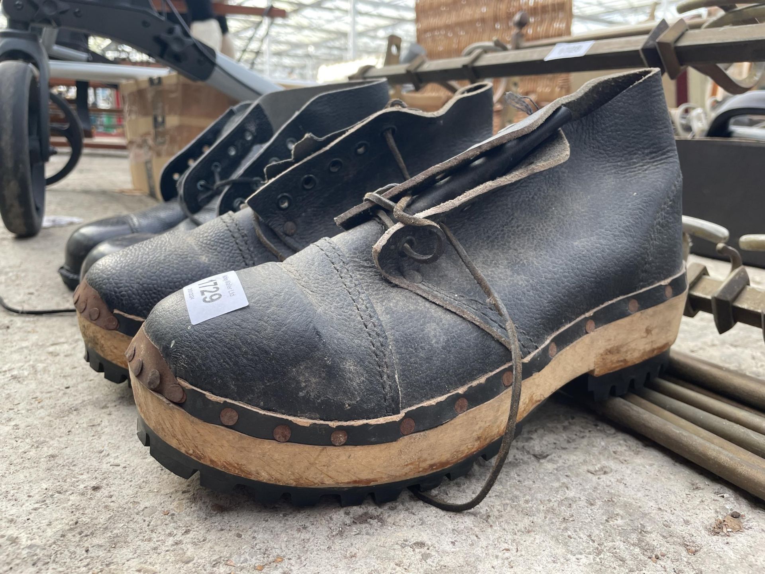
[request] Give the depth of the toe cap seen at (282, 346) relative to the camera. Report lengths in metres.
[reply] 0.400
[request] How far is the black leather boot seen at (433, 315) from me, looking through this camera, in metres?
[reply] 0.430
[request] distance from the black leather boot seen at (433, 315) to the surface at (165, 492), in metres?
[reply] 0.152
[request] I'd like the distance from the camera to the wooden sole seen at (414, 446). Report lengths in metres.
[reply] 0.416
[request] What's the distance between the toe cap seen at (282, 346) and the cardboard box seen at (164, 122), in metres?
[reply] 0.916
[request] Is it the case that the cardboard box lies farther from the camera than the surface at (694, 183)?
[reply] yes
